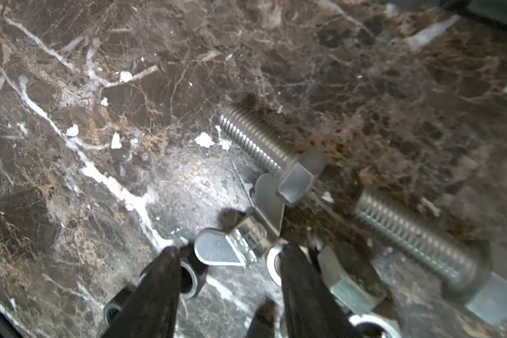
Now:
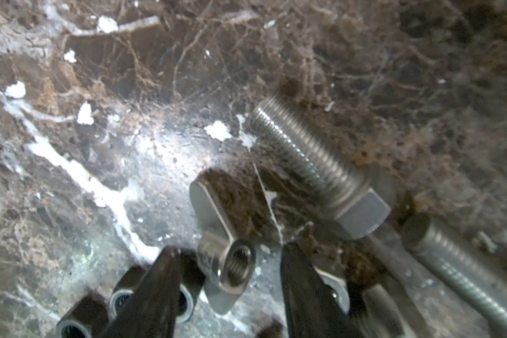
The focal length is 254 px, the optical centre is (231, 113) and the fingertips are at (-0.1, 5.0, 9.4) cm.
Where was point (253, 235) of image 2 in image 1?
[240, 222]
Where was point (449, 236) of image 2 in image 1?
[379, 197]
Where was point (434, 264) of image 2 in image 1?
[369, 223]
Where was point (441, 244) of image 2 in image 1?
[371, 205]
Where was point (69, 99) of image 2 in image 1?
[105, 132]
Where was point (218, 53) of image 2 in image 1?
[197, 83]
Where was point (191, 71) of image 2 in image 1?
[181, 99]
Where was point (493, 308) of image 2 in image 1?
[423, 257]
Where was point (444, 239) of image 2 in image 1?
[374, 200]
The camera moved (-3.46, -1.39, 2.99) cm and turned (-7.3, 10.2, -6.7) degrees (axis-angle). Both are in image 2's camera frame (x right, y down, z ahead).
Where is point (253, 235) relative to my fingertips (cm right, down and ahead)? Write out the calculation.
Same point in image 1: (240, 222)
Lens distortion: small
Without the rotation = (240, 222) rotated by (7.3, -10.2, 6.7) degrees = (185, 184)
Parallax in x = 185 - 253 = -68 px
Pixels from centre = 185 - 231 = -46 px
Depth = (focal length * move right - pixels from centre * move ahead) / parallax = (254 * (-3.46) - (-46) * 2.99) / (-68) = (-878.84 - (-137.54)) / (-68) = -741.3 / (-68) = 10.9 cm
Right of the camera ~ 0.9 cm
Down from the camera ~ 4.9 cm
Offset = (right, down, depth) - fingertips = (0.9, 4.9, 10.9) - (-0.1, 5.0, 9.4) = (1.0, -0.1, 1.5) cm
Between the fingers? maybe
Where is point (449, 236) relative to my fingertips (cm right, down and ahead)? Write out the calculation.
Same point in image 1: (379, 197)
Lens distortion: small
Without the rotation = (379, 197) rotated by (7.3, -10.2, 6.7) degrees = (312, 170)
Parallax in x = 312 - 449 = -137 px
Pixels from centre = 312 - 231 = 81 px
Depth = (focal length * move right - pixels from centre * move ahead) / parallax = (254 * (-3.46) - 81 * 2.99) / (-137) = (-878.84 - 242.19) / (-137) = -1121.03 / (-137) = 8.2 cm
Right of the camera ~ 7.1 cm
Down from the camera ~ 3.7 cm
Offset = (right, down, depth) - fingertips = (7.1, 3.7, 8.2) - (-0.1, 5.0, 9.4) = (7.2, -1.3, -1.2) cm
Between the fingers? no
